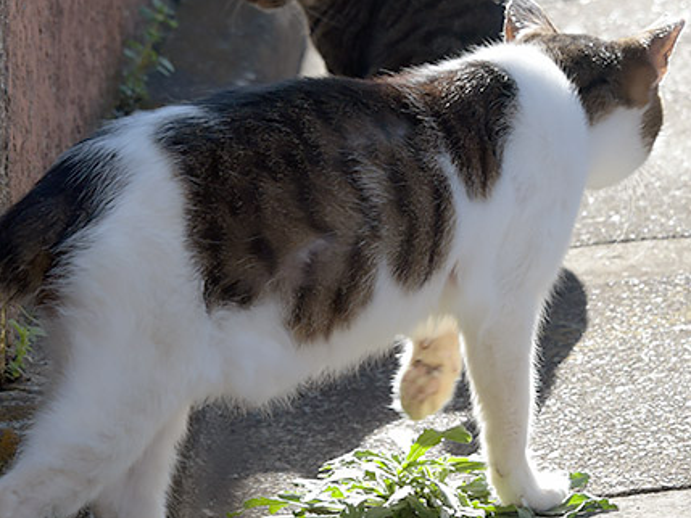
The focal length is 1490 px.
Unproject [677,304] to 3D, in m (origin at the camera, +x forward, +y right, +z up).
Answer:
(3.89, 0.87, -0.12)

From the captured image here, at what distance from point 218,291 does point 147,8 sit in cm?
293

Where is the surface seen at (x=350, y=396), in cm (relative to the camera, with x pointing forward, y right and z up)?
(379, 1, -35)

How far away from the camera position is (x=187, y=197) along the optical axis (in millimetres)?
2437

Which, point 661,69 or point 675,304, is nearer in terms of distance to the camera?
point 661,69

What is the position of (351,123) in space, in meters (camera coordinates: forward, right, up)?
(2.69, 0.01, 0.25)

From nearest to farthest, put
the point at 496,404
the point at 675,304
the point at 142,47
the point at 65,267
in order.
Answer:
the point at 65,267
the point at 496,404
the point at 675,304
the point at 142,47

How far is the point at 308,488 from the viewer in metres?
3.23

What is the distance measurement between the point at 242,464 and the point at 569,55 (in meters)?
1.23

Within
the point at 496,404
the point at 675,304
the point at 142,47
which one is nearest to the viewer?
the point at 496,404

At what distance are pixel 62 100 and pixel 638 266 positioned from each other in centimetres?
164

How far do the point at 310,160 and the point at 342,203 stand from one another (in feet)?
0.31

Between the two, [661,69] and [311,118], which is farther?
[661,69]

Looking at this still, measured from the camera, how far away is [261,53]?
5238 mm

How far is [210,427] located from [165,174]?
1340 millimetres

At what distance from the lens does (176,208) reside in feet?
7.94

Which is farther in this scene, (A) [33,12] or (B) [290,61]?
(B) [290,61]

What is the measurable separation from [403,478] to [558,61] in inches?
37.4

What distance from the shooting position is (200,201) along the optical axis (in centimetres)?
244

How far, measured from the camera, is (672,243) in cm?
422

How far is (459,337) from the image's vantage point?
308 centimetres

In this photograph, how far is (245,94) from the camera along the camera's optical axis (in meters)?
2.67

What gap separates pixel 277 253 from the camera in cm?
251
